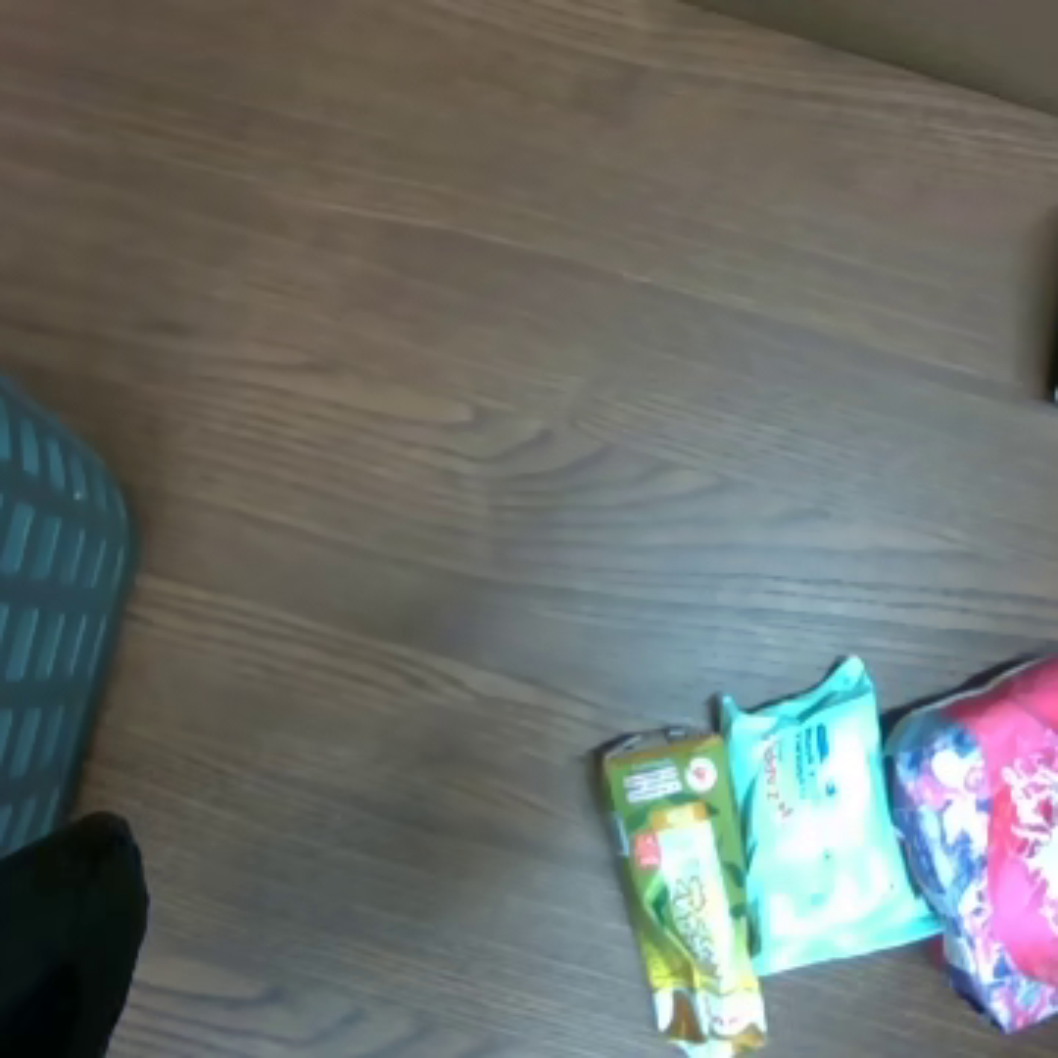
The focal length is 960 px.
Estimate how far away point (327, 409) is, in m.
0.47
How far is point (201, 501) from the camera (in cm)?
46.3
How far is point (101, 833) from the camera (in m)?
0.09
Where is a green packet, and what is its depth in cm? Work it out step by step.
Location: (665, 765)
Endpoints: (629, 905), (742, 884)
Apparent size = sqrt((742 - 629)**2 + (905 - 884)**2) = 115 px
Actual size ~ 5.0 cm
Depth = focal length * actual size / apparent size = 960 * 5.0 / 115 = 41.7 cm
